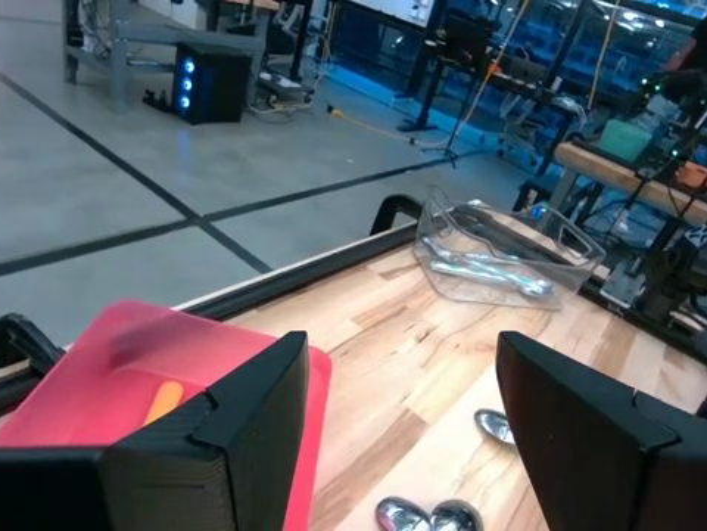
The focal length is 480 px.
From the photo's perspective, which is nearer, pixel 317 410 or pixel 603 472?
pixel 603 472

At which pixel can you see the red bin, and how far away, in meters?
(136, 368), 0.413 meters

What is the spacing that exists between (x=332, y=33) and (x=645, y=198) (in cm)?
405.0

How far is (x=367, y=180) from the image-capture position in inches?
130.82

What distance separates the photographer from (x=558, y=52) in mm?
3679

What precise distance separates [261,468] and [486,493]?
0.400 metres

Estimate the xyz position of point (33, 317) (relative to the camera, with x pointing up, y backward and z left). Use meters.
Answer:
(-0.166, -1.513, 1.017)

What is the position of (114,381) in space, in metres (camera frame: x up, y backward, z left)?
(-0.096, -0.396, 0.199)

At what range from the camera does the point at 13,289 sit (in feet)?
5.223

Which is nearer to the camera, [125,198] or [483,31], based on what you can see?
[125,198]

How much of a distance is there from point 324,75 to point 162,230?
3.730 metres

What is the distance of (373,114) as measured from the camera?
16.046 feet

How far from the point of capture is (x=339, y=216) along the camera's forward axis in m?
2.730

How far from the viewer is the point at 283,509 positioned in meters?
0.088

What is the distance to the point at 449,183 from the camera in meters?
3.749

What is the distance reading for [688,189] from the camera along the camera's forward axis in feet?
6.153

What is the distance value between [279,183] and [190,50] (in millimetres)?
1080

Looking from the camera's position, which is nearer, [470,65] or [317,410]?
[317,410]
